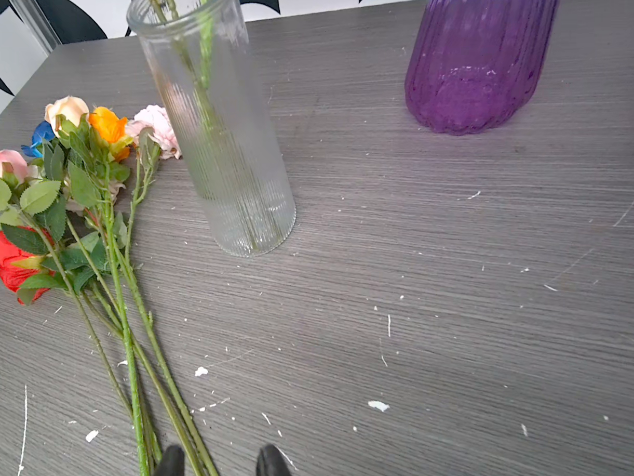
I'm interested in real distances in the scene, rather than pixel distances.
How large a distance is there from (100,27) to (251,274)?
67.6 cm

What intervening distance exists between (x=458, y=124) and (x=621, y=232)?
0.14 m

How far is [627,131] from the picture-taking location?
1.227 ft

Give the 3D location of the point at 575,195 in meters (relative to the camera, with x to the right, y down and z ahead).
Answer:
(0.193, -0.029, 0.343)

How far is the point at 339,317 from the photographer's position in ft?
0.97

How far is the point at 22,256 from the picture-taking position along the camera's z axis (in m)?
0.30

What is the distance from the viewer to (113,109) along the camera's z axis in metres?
0.51

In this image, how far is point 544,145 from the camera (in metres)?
0.37

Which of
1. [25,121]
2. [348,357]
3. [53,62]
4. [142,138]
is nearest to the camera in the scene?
[348,357]

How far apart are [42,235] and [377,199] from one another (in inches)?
13.60

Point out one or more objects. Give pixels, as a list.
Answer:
- clear ribbed vase [220,135]

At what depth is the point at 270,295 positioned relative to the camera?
31.0 centimetres

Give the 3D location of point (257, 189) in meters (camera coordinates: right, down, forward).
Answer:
(-0.048, -0.035, 0.270)

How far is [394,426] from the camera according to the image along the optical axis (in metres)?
0.25

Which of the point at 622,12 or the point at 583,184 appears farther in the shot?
the point at 622,12

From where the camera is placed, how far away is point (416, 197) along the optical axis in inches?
14.02

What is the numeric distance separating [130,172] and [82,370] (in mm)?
243

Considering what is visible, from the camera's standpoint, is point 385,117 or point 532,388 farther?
point 385,117
